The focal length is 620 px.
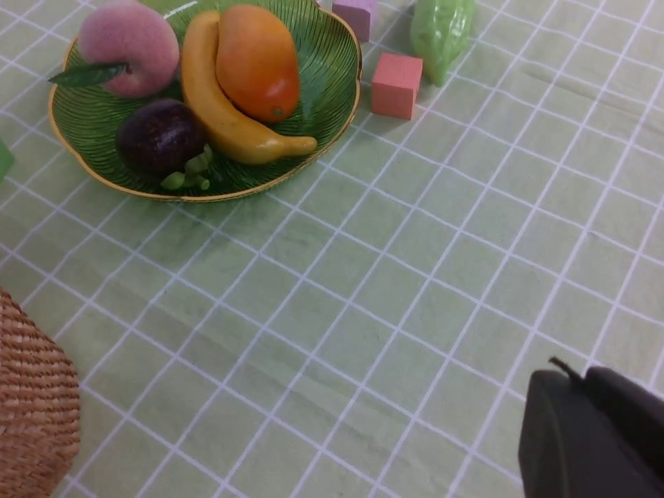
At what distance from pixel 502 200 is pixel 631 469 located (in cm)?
42.4

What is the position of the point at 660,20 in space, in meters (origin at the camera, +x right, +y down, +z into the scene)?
(0.310, -0.216, 0.598)

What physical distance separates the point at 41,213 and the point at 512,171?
1.240ft

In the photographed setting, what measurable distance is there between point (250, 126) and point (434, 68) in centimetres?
17.7

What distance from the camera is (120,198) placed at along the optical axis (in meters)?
0.499

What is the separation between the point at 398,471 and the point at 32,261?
0.308 m

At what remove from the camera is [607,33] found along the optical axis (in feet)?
1.931

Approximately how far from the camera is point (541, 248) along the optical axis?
46.9 centimetres

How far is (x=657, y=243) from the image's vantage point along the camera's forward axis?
46.2 centimetres

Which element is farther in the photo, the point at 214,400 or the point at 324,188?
the point at 324,188

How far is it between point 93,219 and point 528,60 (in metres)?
0.405

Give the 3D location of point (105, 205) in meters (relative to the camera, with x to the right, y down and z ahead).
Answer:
(-0.180, -0.034, 0.497)

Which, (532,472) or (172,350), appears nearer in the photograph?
(532,472)

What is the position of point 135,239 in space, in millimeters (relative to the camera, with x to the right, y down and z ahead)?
(-151, -7, 480)

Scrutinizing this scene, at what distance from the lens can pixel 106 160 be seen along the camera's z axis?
47.8cm

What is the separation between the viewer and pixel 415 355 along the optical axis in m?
0.423

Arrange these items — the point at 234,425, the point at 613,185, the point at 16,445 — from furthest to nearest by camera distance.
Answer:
the point at 613,185 > the point at 234,425 > the point at 16,445

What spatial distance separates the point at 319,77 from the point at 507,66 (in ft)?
0.586

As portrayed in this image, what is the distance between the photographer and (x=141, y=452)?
388 mm

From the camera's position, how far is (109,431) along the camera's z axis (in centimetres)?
39.6

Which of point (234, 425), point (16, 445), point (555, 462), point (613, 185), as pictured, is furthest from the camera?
point (613, 185)

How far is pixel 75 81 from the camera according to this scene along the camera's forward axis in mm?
487
